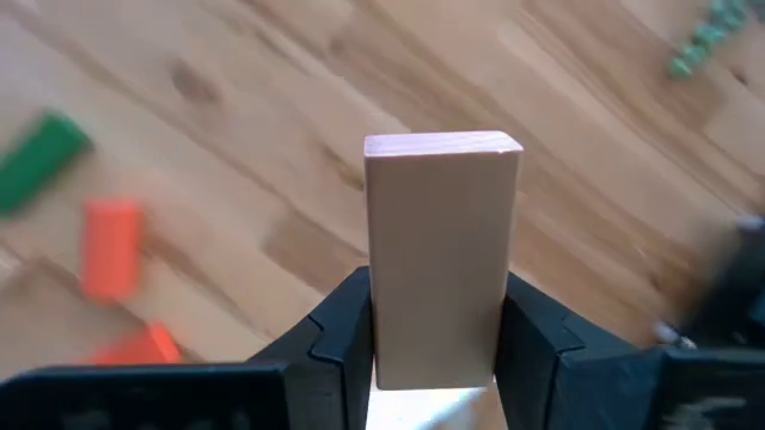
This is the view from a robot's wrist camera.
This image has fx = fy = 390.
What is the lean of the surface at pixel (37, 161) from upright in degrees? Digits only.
88
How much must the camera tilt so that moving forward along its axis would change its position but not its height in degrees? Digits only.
84
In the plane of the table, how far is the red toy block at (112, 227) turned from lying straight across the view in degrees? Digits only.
81
